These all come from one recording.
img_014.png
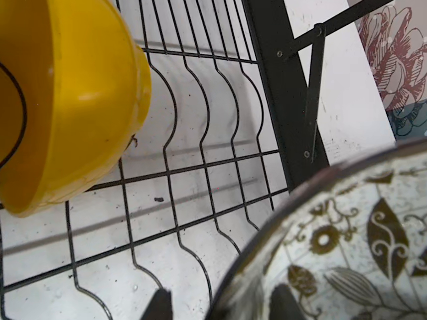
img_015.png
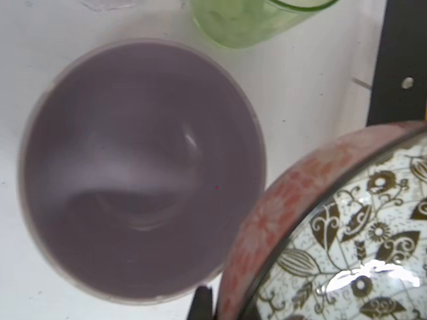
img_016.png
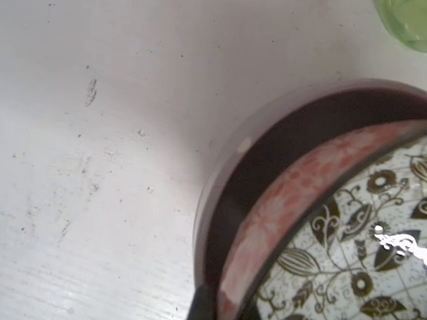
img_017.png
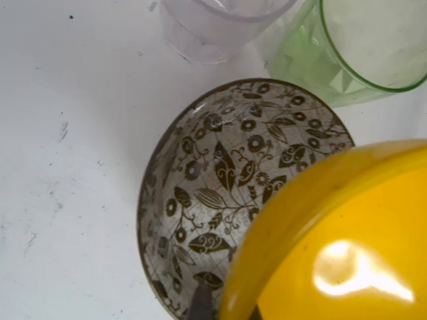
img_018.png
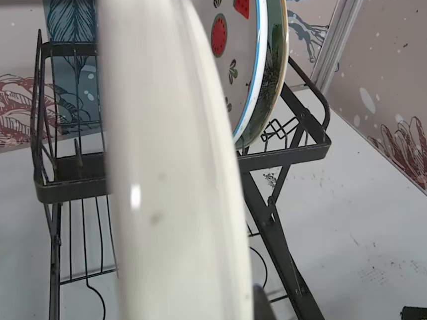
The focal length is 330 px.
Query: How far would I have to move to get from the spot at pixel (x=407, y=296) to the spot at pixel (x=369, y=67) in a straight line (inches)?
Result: 18.7 inches
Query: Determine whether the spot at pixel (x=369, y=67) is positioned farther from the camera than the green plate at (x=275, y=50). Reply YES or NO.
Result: YES
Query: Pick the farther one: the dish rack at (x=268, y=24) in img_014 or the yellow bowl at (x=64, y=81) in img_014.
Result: the dish rack
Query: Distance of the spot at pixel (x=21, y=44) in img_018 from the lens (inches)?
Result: 20.6 inches
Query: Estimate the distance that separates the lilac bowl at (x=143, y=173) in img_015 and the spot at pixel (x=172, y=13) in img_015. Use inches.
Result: 4.3 inches
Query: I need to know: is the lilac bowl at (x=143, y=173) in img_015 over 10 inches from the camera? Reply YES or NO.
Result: NO
